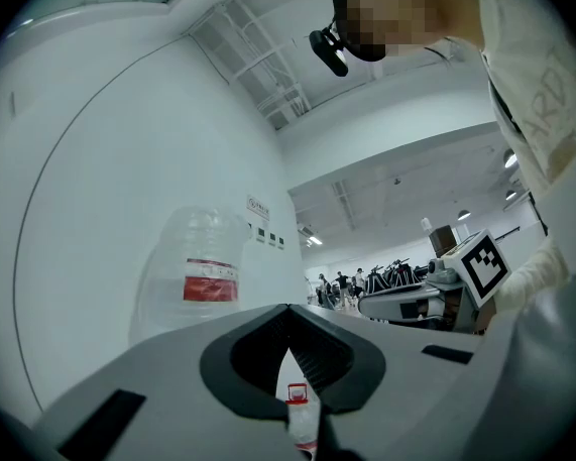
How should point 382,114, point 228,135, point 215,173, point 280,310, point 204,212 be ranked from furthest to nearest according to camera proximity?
point 382,114, point 228,135, point 215,173, point 204,212, point 280,310

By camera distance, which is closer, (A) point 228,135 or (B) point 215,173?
(B) point 215,173

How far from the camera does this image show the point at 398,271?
163.4 centimetres

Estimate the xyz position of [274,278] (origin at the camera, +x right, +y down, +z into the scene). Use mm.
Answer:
(-96, 350, 1069)

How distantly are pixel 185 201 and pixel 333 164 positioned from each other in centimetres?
154.0

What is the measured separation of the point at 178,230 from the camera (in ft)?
1.219

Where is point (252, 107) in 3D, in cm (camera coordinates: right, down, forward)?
(-45.8, -156.6, 159.5)

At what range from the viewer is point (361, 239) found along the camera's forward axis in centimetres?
508.5

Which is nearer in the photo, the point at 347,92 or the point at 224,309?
the point at 224,309

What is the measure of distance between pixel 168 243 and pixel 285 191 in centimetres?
155.3

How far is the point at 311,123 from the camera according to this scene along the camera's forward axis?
1.935 metres

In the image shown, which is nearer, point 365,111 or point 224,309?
point 224,309

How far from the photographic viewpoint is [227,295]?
384mm

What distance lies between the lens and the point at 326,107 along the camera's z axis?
6.115 feet

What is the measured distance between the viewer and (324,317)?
82mm

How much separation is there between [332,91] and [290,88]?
74.5 centimetres

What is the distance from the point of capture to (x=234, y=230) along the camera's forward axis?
0.478 meters

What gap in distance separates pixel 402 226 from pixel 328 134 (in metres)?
4.749

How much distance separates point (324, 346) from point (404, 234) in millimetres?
6051

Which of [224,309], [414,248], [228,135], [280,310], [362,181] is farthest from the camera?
[414,248]

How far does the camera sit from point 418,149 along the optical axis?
1266 millimetres

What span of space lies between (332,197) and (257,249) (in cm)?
334.4

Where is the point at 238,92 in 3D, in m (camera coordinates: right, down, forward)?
(-0.573, -1.571, 1.327)
